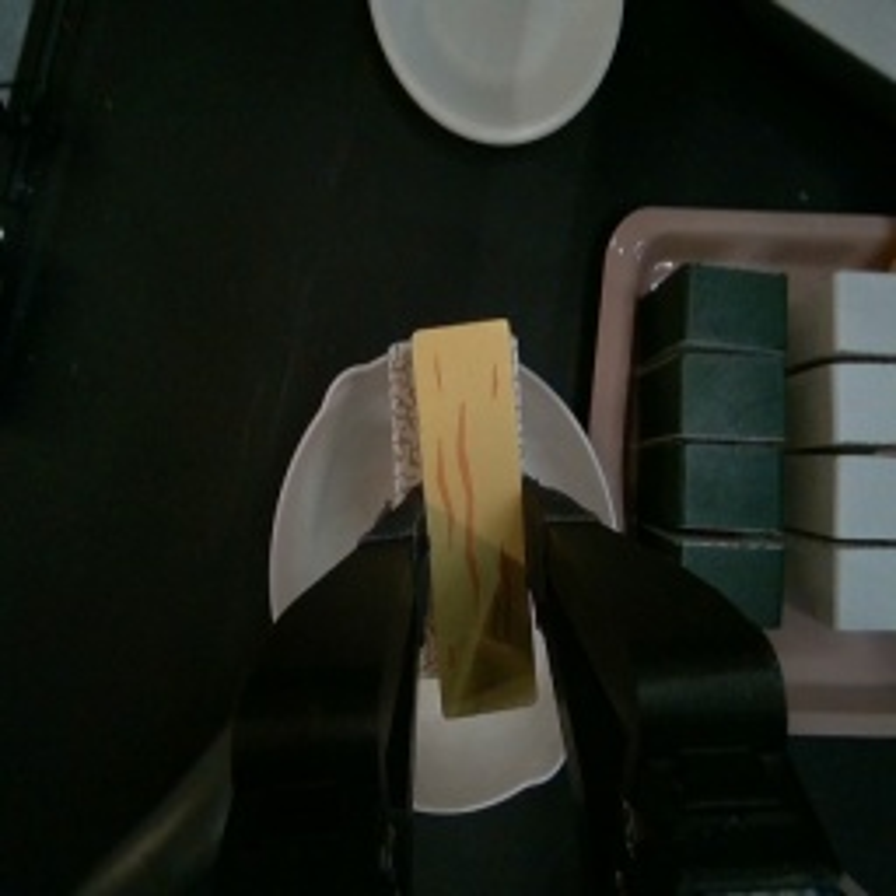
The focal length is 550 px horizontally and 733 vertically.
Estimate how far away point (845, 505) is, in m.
0.18
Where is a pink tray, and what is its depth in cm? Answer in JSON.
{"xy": [838, 684], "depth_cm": 21.6}
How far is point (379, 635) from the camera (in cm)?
8.3
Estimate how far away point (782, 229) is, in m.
0.21
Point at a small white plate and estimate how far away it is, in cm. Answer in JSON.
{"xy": [498, 71], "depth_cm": 21.2}
